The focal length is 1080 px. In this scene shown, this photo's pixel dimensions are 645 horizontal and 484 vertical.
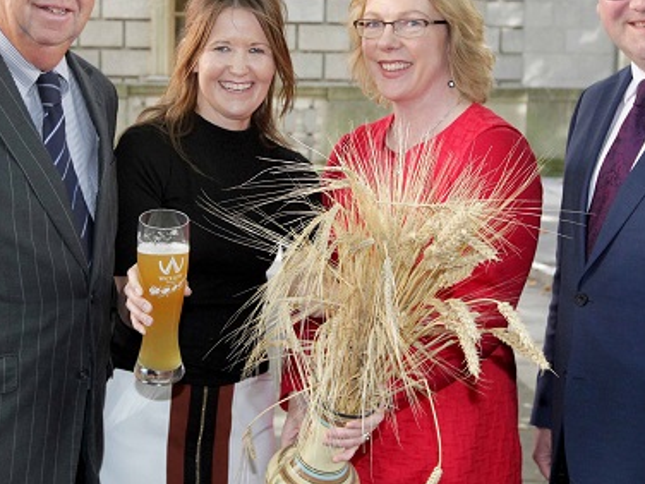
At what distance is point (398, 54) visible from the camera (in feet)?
9.45

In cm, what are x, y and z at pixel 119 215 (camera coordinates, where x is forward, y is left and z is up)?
(281, 53, 7)

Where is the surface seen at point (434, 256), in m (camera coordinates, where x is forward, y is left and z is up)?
(2.13, -0.22, -0.03)

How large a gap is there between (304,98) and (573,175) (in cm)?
1342

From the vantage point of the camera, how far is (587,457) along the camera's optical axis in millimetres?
2649

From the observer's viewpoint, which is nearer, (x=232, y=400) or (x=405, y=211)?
(x=405, y=211)

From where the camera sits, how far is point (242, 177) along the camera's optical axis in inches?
115

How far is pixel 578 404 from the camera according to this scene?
266 centimetres

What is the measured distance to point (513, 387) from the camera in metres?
2.89

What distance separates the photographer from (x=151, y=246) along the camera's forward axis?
7.98ft

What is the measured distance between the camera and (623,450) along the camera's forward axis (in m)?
2.57

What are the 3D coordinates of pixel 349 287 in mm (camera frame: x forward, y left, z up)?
(2249, -55, -94)

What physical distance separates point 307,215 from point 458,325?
2.75ft

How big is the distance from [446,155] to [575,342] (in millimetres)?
566

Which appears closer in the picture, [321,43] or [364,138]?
[364,138]

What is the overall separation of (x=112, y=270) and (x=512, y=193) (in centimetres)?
100

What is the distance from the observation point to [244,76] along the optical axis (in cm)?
292

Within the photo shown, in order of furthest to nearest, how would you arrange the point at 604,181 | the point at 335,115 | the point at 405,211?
the point at 335,115 → the point at 604,181 → the point at 405,211

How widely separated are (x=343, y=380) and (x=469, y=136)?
0.80 metres

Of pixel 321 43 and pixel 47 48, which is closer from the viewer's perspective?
pixel 47 48

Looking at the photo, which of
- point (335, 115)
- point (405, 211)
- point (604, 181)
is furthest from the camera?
point (335, 115)

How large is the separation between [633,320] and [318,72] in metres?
13.8

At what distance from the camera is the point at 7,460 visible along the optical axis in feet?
8.22
